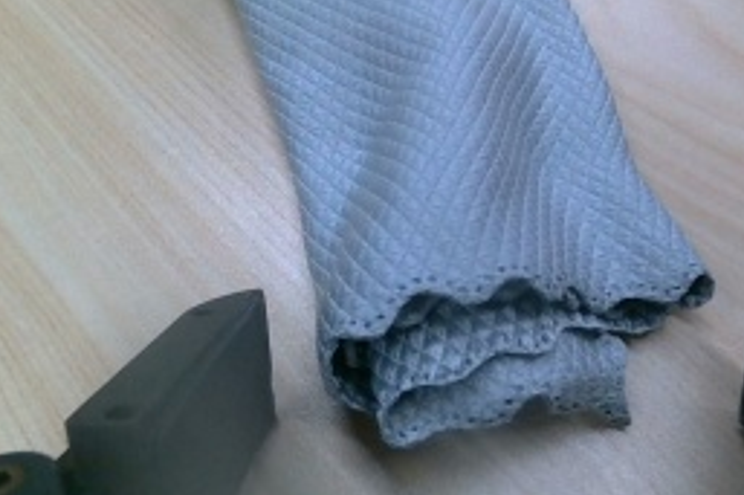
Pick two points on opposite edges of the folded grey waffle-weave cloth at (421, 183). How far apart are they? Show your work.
Real span ≈ 6.5 cm
Edge pixels: (301, 213), (621, 134)
Apparent span = √((621 − 301)² + (213 − 134)²) = 330 px
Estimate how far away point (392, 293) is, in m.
0.085
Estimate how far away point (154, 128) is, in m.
0.138
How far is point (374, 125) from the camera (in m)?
0.119
